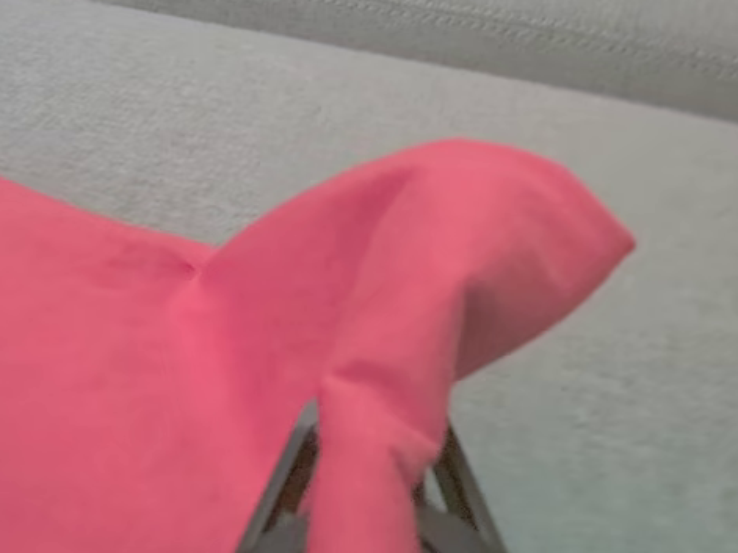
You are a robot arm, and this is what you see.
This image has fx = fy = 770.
What's the z-distance of pixel x=682, y=486 from the camera? (Unit: mm) Number only.
Answer:
164
Straight-line distance, pixel x=676, y=530 to pixel x=662, y=133? (Unit: mm) Number only.
Answer:
179
Find the depth of pixel x=662, y=133. (Unit: mm) Number only.
Answer:
294
Please report the distance between the lens and pixel x=608, y=467. (Unit: mm) Number only.
Answer:
165
Give the depth of pixel x=663, y=336 relative to the camera. (Unit: mm) Number only.
Answer:
198
Verify: pixel x=619, y=466 has smaller depth from the camera than pixel x=453, y=121. Yes or no?
Answer:
yes
